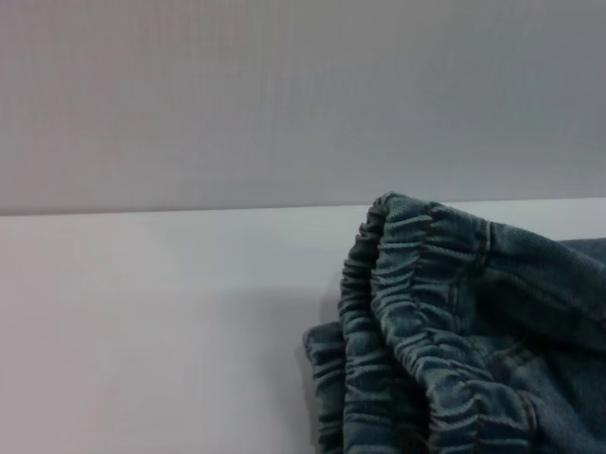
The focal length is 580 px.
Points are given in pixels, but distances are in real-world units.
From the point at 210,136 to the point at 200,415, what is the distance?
0.453 feet

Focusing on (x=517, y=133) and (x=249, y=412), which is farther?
(x=517, y=133)

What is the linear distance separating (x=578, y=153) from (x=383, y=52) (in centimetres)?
14.2

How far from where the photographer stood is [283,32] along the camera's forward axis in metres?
0.265

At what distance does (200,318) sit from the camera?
0.272m

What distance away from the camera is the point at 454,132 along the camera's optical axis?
316 mm

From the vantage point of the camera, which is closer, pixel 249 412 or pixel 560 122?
pixel 249 412

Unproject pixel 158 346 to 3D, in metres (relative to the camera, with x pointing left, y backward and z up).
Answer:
(0.061, -0.258, -0.052)

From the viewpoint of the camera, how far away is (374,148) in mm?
316

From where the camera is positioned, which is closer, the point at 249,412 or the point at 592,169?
the point at 249,412

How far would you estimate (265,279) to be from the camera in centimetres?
29.5

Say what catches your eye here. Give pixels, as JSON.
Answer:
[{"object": "ruffled elastic waist", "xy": [407, 323]}]

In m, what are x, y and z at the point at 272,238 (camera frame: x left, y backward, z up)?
(0.013, -0.318, -0.005)

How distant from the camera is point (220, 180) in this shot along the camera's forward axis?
317 mm

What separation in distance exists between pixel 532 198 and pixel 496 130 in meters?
0.063

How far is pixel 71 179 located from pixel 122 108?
5.5 centimetres

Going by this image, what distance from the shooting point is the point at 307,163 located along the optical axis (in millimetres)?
317

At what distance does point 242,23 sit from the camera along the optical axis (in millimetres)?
260
